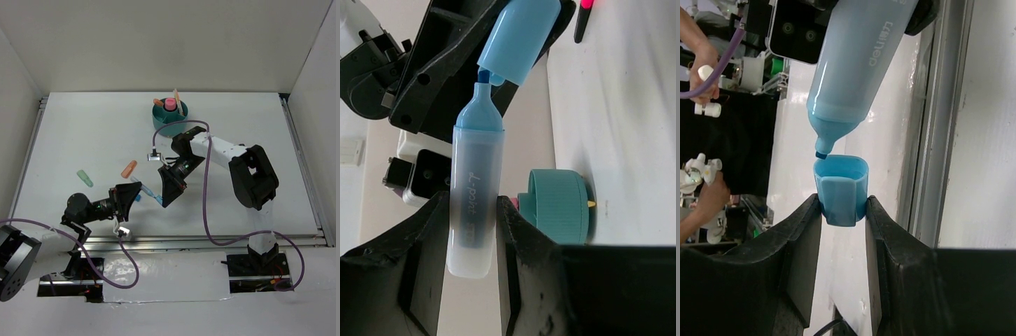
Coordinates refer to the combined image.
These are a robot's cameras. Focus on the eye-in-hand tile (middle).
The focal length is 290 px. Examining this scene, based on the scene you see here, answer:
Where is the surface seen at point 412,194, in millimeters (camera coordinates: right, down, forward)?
(-73, 20, 218)

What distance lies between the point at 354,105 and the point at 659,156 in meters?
0.295

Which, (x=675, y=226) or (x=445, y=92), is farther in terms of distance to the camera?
(x=675, y=226)

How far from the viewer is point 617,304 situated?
0.030 metres

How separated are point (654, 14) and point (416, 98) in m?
0.260

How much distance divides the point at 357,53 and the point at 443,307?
0.581 metres

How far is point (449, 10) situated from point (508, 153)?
0.648m

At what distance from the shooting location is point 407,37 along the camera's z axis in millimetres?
866

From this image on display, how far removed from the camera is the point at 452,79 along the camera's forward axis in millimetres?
199

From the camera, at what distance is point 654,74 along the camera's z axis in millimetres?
303

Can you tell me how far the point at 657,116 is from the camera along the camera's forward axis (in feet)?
0.971

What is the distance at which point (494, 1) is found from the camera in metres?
0.125

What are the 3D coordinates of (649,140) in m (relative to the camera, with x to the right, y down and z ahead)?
(0.145, -0.028, 0.311)

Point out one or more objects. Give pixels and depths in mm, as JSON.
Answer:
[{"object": "pink pen", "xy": [585, 10], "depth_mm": 495}, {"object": "blue highlighter", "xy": [473, 204], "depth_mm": 144}]

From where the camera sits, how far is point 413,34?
0.856 metres

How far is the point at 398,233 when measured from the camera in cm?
9.0

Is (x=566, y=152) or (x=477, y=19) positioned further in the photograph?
(x=566, y=152)

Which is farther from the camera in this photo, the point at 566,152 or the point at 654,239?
the point at 566,152
